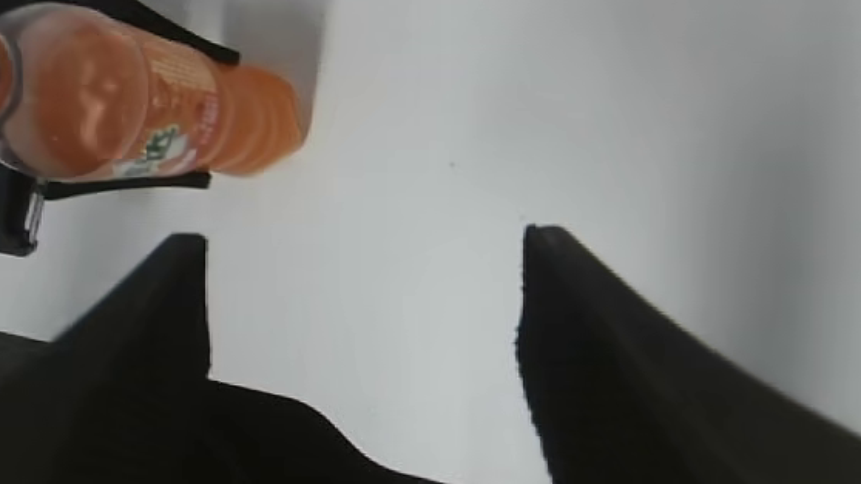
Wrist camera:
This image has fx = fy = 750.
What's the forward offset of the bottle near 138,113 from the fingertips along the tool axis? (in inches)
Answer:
5.6
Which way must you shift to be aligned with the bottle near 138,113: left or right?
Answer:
left
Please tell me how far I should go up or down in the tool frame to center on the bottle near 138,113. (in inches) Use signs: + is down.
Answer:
1.1
